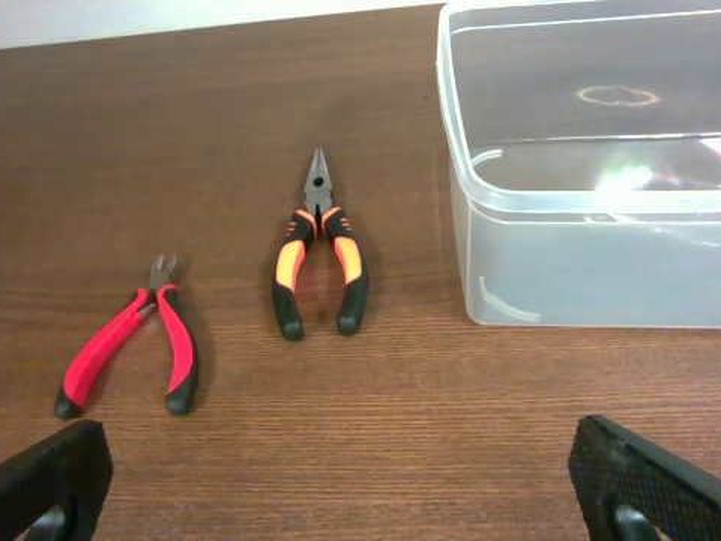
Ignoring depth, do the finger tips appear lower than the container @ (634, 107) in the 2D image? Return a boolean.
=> True
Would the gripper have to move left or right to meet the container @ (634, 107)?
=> right
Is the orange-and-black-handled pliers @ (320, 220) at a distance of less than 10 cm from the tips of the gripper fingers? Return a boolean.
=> False
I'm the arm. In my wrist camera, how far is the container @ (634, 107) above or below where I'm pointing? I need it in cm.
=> up 2.9
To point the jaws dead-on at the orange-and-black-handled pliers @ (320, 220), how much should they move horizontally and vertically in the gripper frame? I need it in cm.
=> left 1.5, down 3.7
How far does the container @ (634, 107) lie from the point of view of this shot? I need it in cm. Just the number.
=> 31.9
